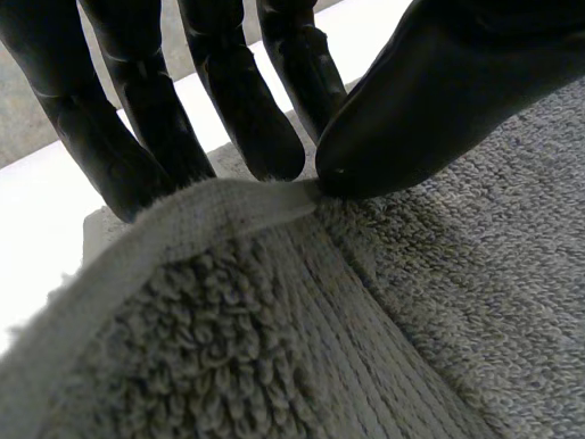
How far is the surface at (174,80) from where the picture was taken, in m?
0.638
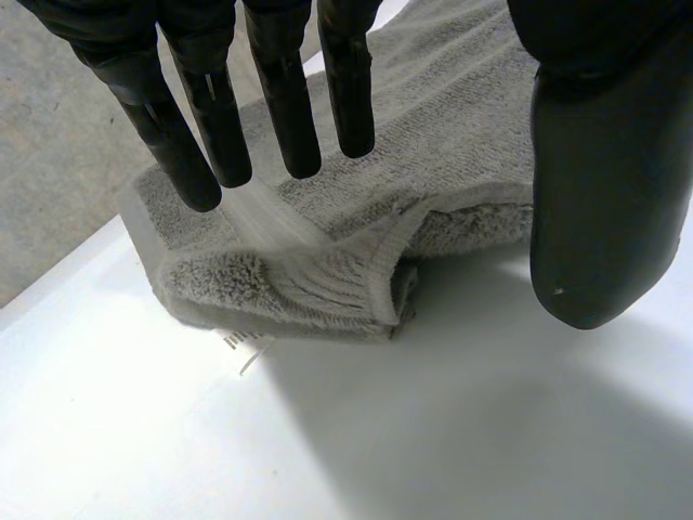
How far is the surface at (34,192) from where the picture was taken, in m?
0.576
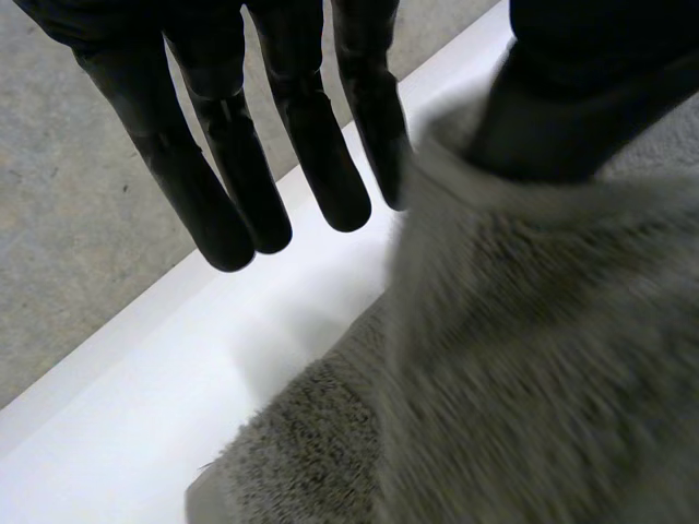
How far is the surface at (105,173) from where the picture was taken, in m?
0.458
